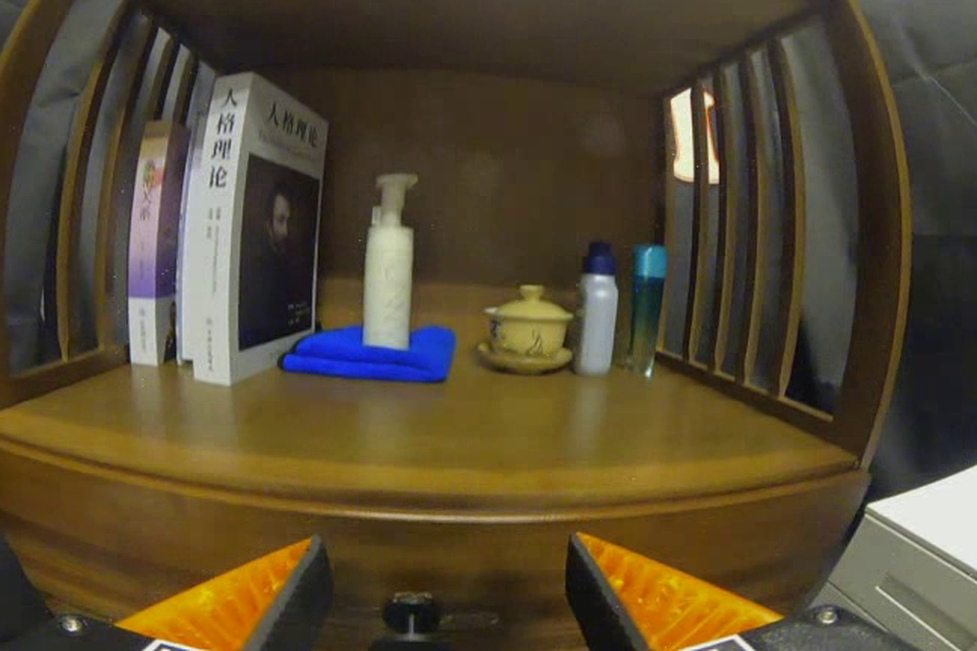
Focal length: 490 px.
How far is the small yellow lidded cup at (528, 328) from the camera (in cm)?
43.6
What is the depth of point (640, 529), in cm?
19.5
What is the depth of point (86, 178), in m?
0.284
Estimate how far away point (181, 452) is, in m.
0.215
